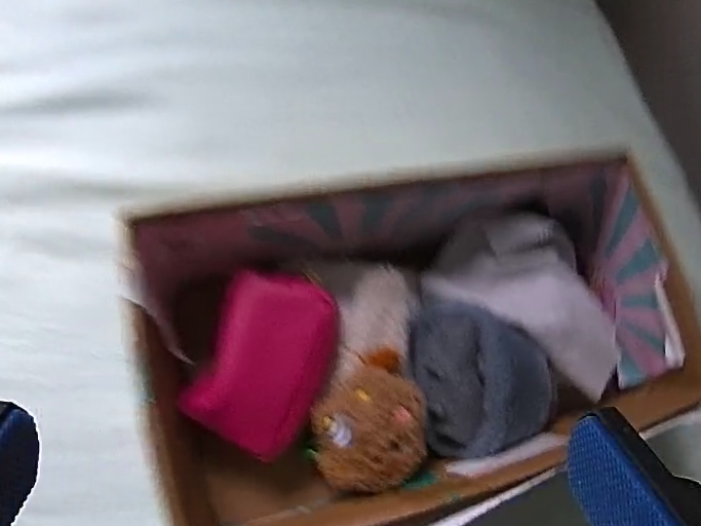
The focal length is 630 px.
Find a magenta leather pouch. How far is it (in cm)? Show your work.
Location: (262, 382)
Edge pixels: (229, 441), (301, 277)
Span in the image = sqrt((301 - 229)^2 + (441 - 277)^2) = 179 px
Real span ≈ 9.7 cm
Distance from the camera = focal length * real span / span in the image = 630 * 9.7 / 179 = 34.1 cm
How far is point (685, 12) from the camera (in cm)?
62.7
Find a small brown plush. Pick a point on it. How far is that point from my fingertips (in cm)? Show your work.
Where the fingertips would meet: at (305, 396), depth ≈ 13.1 cm
Small brown plush: at (370, 419), depth ≈ 31.1 cm
Forward = object depth - fingertip depth = 31.1 - 13.1 = 18.0 cm
Right of the fingertips ≈ 3.2 cm
Down from the fingertips ≈ 6.1 cm
Straight-line distance = sqrt(forward^2 + right^2 + down^2) = sqrt(18.0^2 + 3.2^2 + 6.1^2) = 19.3 cm
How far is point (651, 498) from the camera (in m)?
0.082
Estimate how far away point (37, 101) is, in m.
0.434
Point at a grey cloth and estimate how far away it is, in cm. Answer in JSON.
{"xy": [484, 378], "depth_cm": 32.3}
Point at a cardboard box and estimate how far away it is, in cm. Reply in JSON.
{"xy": [233, 508], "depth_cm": 34.3}
